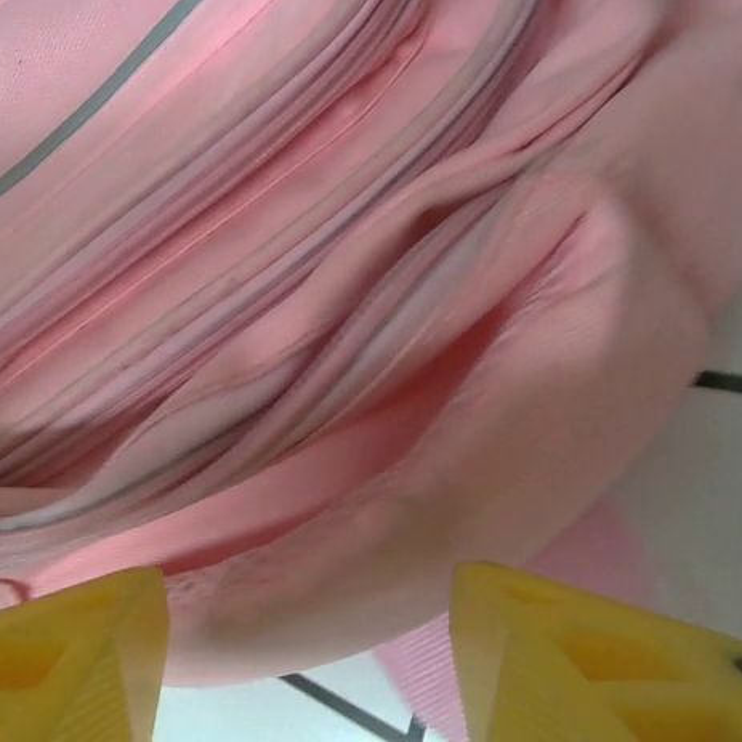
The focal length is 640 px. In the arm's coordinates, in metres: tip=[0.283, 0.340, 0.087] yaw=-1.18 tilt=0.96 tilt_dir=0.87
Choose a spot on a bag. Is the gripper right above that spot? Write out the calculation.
Bag: at (282, 289)
Going straight down, the gripper lands at: (400, 595)
Offset right in the picture ~ -0.020 m
Offset up in the picture ~ 0.066 m
Picture right, in the arm's axes = (cos(yaw), sin(yaw)) = (cos(-1.18), sin(-1.18)) = (0.381, -0.925)
Picture up, in the arm's axes = (-sin(yaw), cos(yaw)) = (0.925, 0.381)
Move = offset right * picture right + offset up * picture up = -0.020 * (0.381, -0.925) + 0.066 * (0.925, 0.381) = (0.053, 0.044) m
New position = tip + move = (0.283, 0.340) + (0.053, 0.044) = (0.336, 0.384) m
Length of the move = sqrt(0.053**2 + 0.044**2) = 0.069 m
Lined up (within 0.02 m)? 0.069 >= 0.02, so no
